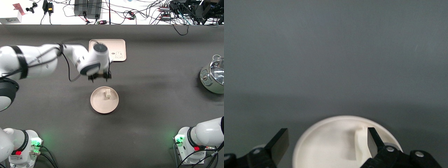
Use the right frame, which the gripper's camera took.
fingertips to the small off-white bun at x=360, y=142 under 9.6 cm?

no

